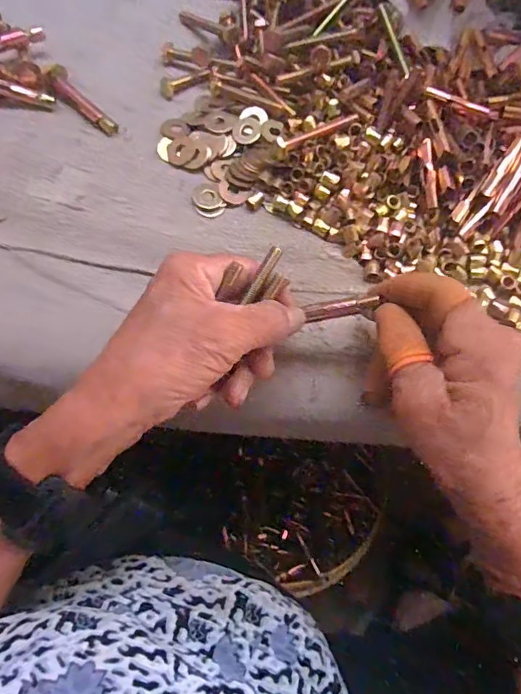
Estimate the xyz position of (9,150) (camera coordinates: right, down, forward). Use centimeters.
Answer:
(-16.6, -13.1, 31.3)

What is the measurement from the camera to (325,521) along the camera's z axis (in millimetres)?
491

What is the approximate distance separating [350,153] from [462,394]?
7.21 inches

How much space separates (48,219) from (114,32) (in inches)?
7.48

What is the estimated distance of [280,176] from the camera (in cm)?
32.3

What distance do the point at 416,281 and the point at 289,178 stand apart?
5.15 inches

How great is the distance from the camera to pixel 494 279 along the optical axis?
30.8 cm

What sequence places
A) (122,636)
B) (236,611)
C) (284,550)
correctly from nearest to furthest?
(122,636) < (236,611) < (284,550)

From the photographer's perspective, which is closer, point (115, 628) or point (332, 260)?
point (115, 628)

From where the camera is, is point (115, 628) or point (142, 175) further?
point (142, 175)

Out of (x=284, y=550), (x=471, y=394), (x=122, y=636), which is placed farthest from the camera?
(x=284, y=550)

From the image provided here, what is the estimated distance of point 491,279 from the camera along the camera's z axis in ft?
1.013

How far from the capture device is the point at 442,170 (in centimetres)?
31.2

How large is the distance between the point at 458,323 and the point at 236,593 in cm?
21.5

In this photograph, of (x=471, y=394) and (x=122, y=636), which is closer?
(x=471, y=394)

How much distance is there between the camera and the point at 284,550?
1.556ft

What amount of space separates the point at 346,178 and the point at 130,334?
0.183m

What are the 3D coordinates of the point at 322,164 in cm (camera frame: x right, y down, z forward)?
(4.1, -12.3, 31.5)

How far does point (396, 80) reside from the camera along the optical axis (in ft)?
1.035

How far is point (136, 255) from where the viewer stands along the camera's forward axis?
31.1 centimetres

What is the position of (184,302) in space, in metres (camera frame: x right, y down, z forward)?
(-0.036, -0.021, 0.224)

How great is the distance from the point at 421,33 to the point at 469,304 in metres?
0.269

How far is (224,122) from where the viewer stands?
1.100 feet
